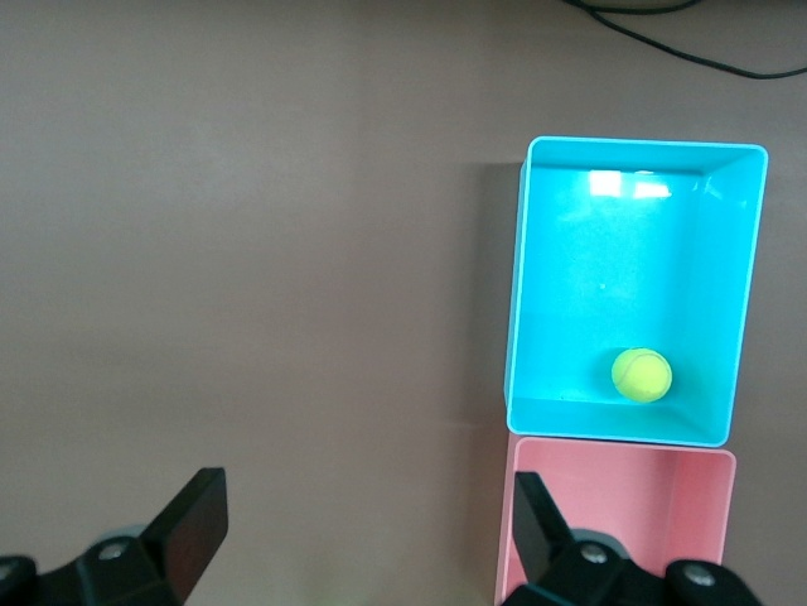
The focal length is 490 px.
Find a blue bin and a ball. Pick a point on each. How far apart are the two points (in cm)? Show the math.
Blue bin: at (637, 234), depth ≈ 60.5 cm
Ball: at (639, 373), depth ≈ 57.0 cm
Gap in the image plane ≈ 16.9 cm
Depth gap = 60.5 - 57.0 = 3.5 cm
Straight-line distance = √(gap in the image plane² + depth gap²) = √(16.9² + 3.5²) = 17.3 cm
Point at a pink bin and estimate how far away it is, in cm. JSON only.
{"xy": [657, 498], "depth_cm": 64.1}
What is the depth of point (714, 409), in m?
0.544
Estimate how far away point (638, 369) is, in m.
0.572
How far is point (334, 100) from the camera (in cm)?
60.7
